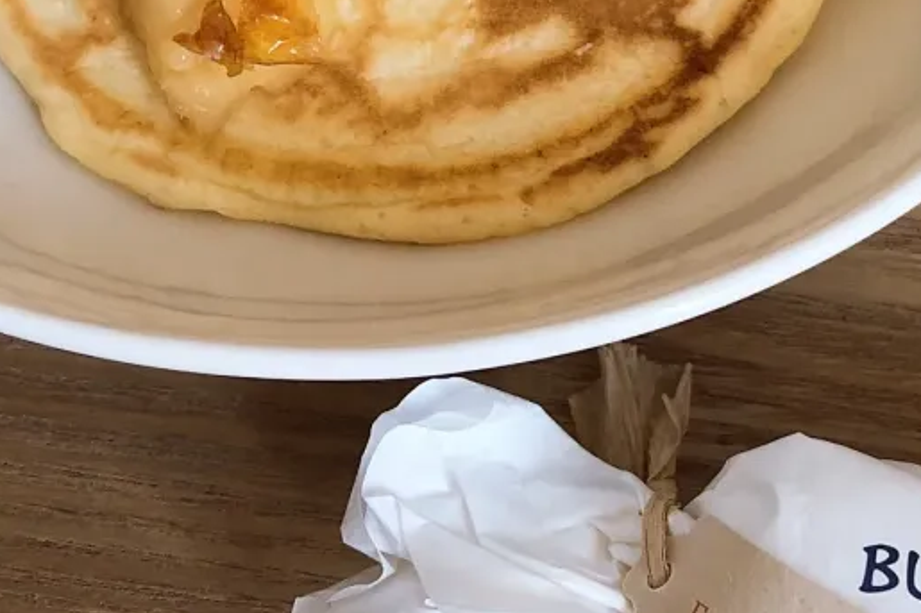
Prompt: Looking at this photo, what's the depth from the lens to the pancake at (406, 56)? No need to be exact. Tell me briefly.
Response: Somewhere near 30 cm.

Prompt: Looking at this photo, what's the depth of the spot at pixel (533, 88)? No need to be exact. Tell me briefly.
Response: Somewhere near 29 cm.

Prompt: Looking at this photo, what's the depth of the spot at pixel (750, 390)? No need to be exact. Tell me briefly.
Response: Somewhere near 29 cm.

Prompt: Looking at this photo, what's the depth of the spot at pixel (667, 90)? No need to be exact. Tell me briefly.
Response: Somewhere near 29 cm.

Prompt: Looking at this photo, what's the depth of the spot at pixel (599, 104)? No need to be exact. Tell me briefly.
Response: Somewhere near 29 cm.

